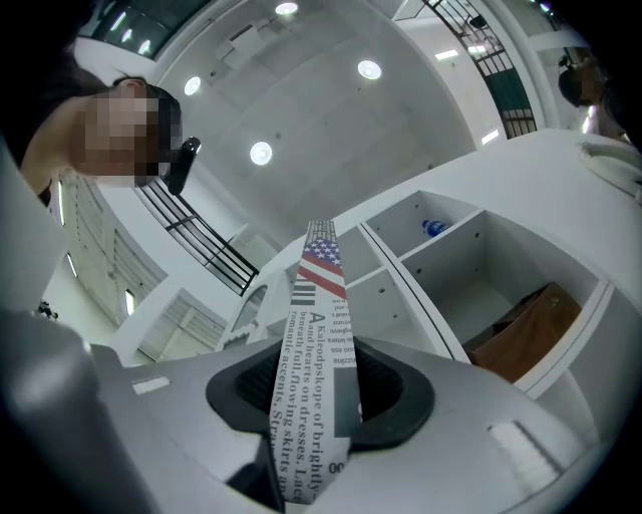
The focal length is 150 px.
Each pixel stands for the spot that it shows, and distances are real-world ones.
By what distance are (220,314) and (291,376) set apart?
206.8 centimetres

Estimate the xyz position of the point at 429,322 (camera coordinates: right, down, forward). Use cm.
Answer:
(14.0, 8.2, 16.3)

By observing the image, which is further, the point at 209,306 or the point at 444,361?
the point at 209,306

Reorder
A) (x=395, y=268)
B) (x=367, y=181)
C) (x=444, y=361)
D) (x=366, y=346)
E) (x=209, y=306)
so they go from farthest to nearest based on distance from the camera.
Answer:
(x=367, y=181), (x=209, y=306), (x=395, y=268), (x=366, y=346), (x=444, y=361)

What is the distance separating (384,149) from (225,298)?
4.472 metres

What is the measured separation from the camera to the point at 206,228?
2.698m

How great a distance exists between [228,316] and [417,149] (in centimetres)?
520.9

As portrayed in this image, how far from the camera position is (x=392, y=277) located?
262 mm

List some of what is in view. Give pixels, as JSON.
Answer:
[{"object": "book", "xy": [321, 292]}]

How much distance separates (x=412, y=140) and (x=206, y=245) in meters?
5.251

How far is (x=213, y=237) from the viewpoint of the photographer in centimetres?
271.0

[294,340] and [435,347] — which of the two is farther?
[435,347]

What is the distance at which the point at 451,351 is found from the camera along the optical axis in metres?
0.121

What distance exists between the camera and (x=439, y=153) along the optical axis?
9.578 feet

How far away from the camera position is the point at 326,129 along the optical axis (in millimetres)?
2960

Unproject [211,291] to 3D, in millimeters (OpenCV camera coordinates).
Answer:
(-1431, 417, 1697)

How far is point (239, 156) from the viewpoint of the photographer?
3.253 metres

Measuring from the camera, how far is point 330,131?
2978 mm
